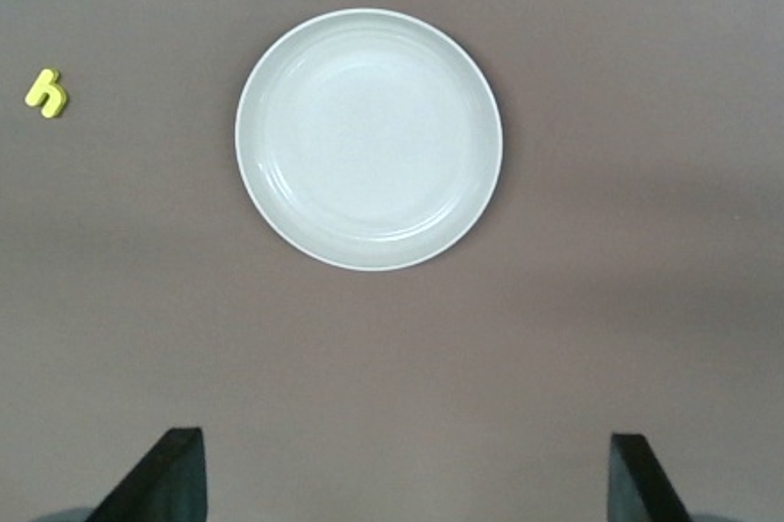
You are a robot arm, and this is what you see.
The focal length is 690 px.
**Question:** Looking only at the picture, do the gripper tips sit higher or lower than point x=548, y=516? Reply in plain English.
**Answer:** The gripper tips are higher in the picture.

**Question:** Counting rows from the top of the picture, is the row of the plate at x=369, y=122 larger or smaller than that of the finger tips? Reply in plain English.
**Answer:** The row number is smaller for the plate at x=369, y=122.

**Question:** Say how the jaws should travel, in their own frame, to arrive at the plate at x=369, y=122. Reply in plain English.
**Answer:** Travel 5.4cm to the left, 7.4cm up and 37.8cm forward.

